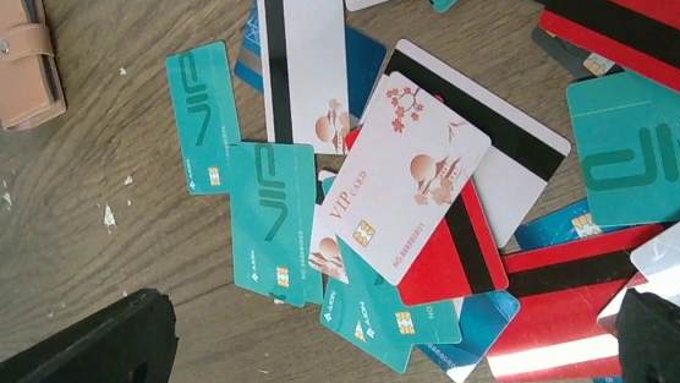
The estimated length of the teal plastic credit card seen at (642,176) is five centimetres.
In this image, the depth of the blue card seen at (487,312) is roughly twenty centimetres.
The distance from the camera to the teal plastic credit card seen at (642,176) is seventeen centimetres.
